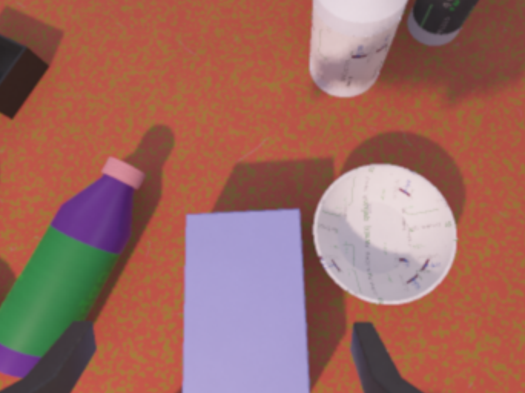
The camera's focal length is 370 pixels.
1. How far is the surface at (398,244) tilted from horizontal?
0°
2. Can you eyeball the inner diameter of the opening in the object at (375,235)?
9.4 cm
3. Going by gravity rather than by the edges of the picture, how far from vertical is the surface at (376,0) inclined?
33°
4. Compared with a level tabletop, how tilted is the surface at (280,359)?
0°
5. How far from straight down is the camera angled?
14°
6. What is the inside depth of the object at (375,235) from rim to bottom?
3.5 cm
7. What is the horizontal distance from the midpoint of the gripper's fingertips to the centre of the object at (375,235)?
10.1 cm
